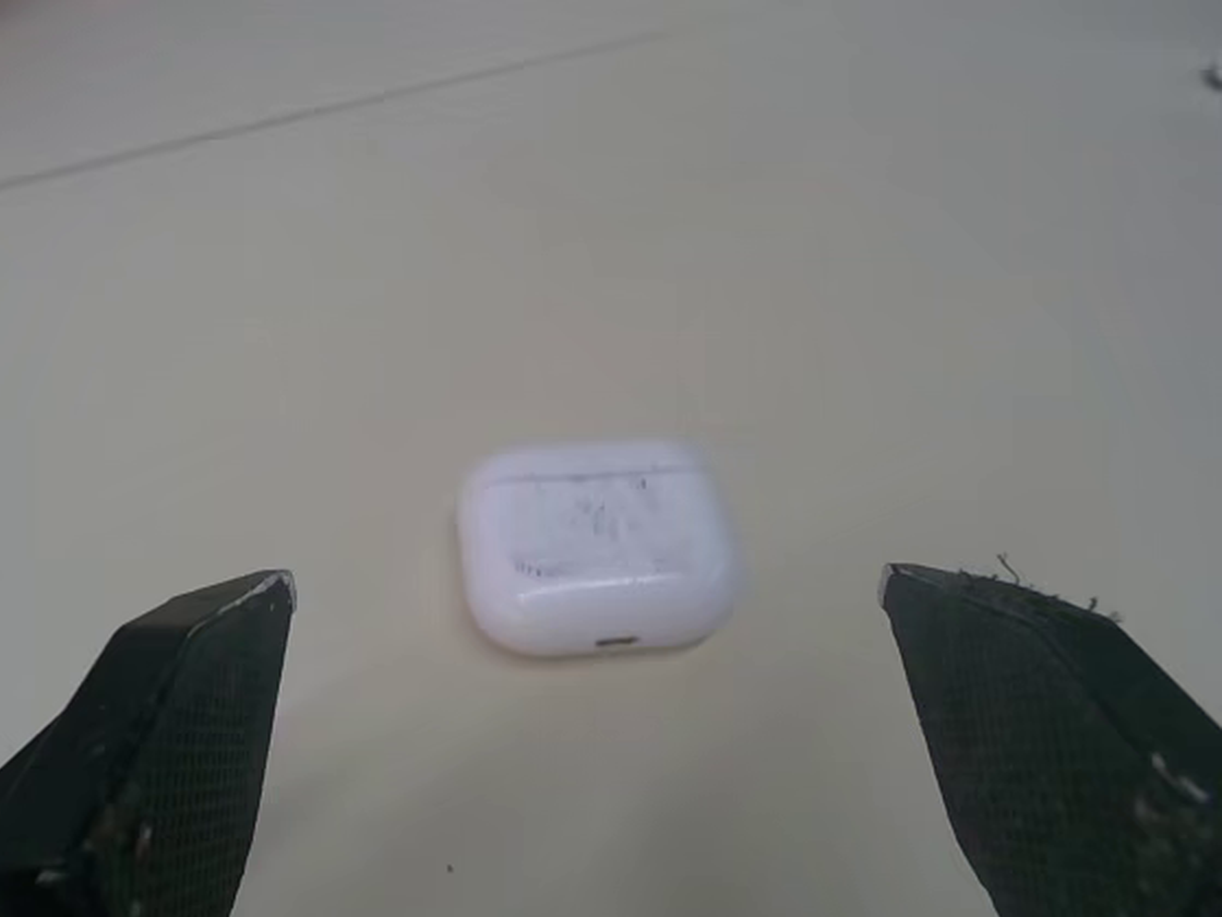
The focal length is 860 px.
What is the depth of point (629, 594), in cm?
15.1
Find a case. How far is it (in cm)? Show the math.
Position in the image: (596, 546)
Edge pixels: (462, 560), (731, 536)
Apparent size = sqrt((731 - 462)^2 + (560 - 536)^2) = 270 px
Actual size ≈ 5.0 cm
Depth = focal length * actual size / apparent size = 860 * 5.0 / 270 = 15.9 cm
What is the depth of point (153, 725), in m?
0.064
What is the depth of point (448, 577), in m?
0.174
